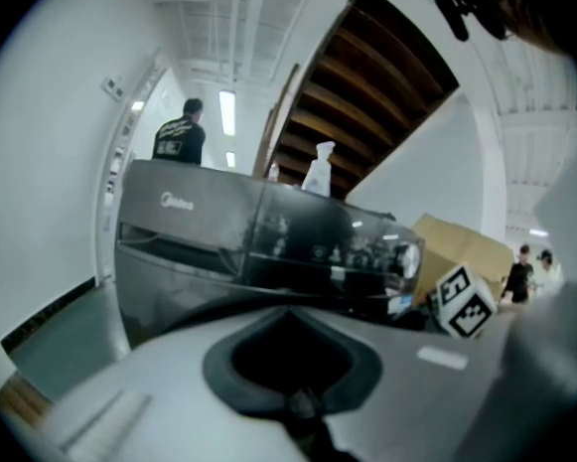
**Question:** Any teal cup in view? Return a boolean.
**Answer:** False

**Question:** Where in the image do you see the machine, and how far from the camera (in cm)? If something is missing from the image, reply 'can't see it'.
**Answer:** (215, 228), 16.4cm

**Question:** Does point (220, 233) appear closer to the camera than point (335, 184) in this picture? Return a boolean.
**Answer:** True

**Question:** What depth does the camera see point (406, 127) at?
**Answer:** 117.0cm.

